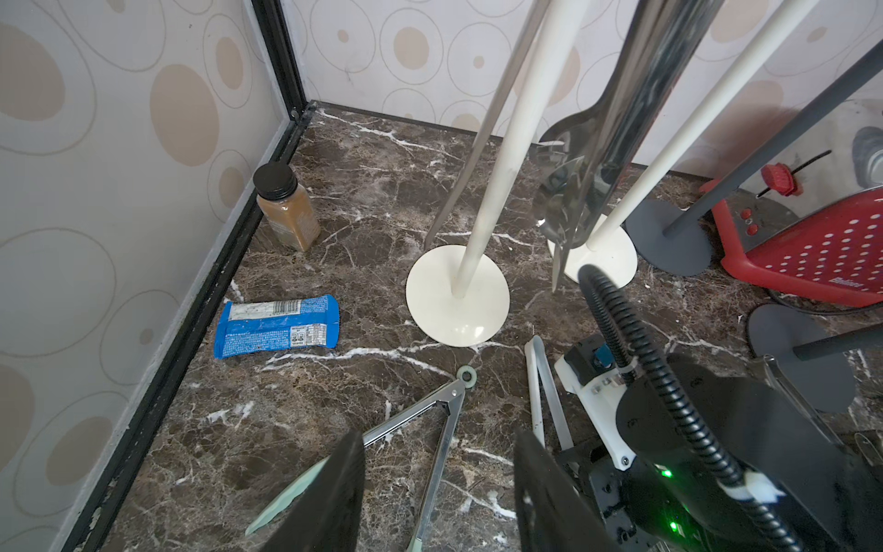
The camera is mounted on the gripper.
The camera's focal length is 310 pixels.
Ignoring sideways offset, the blue packet @ (299,323) is ahead of the fingertips along the gripper's axis by 9.2 inches.
Aligning the claw with the spice bottle @ (283,200) in the end effector's frame takes 6.7 inches to the left and 0.1 inches up.
The forward offset of the spice bottle @ (283,200) from the gripper's fingertips along the approach axis is 10.9 inches.
